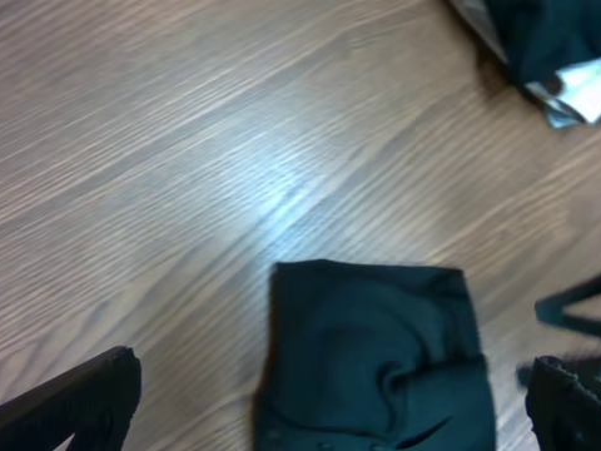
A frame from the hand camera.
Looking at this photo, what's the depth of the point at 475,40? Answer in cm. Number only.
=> 40.1
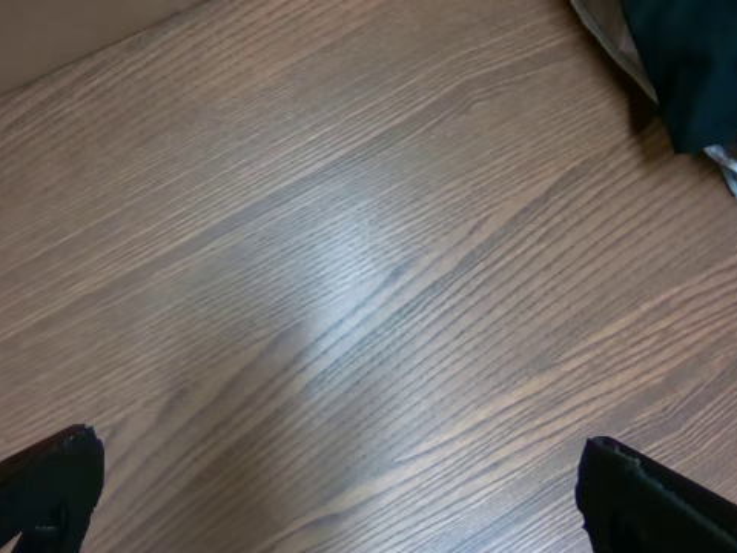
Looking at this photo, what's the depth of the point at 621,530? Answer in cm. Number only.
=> 8.5
